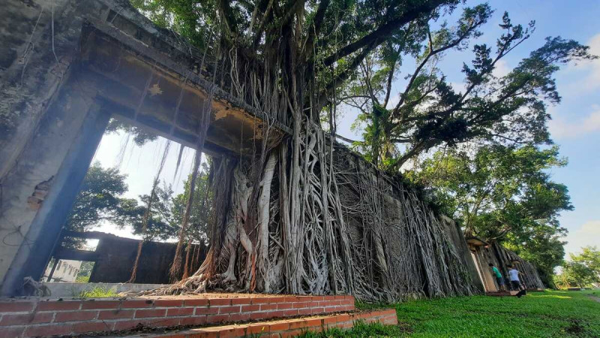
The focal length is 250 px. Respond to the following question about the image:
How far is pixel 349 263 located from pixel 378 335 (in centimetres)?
193

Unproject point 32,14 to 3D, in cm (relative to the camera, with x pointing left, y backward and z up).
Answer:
(271, -257, 156)

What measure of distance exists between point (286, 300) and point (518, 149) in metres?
14.9

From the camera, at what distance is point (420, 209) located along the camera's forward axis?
8.52m

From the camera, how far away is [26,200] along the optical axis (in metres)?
2.28

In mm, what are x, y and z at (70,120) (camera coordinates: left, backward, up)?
(2449, -2719, 517)

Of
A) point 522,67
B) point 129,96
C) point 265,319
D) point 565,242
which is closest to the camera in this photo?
point 265,319

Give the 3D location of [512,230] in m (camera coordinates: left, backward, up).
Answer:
(-12.47, -14.91, -3.58)

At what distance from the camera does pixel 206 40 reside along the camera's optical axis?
4.83 metres

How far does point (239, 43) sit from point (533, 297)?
11.4 metres

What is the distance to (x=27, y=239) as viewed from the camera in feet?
7.45

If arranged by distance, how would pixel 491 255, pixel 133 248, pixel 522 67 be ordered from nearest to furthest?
pixel 133 248
pixel 522 67
pixel 491 255

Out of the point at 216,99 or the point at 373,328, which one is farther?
the point at 216,99

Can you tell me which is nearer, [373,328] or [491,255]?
[373,328]

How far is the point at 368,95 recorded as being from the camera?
10211 mm

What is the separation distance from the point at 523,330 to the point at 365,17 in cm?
621

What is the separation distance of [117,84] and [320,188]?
127 inches

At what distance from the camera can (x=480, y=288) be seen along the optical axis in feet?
35.3

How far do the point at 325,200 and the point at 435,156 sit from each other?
8259 mm

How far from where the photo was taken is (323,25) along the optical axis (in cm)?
539

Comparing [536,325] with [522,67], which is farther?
[522,67]

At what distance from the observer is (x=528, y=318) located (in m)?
3.84

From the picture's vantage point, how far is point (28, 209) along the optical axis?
2.28m
